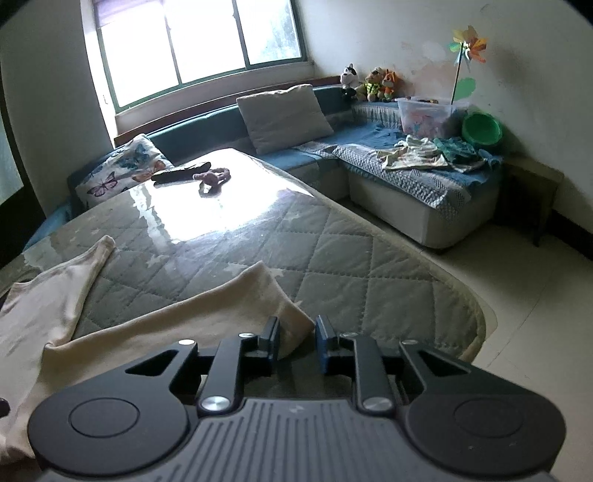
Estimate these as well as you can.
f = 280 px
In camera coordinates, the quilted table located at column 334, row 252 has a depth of 24 cm.
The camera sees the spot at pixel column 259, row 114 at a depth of 175 cm.
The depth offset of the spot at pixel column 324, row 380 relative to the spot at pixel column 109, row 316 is -9 cm.
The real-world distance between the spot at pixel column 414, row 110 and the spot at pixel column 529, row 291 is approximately 119 cm.
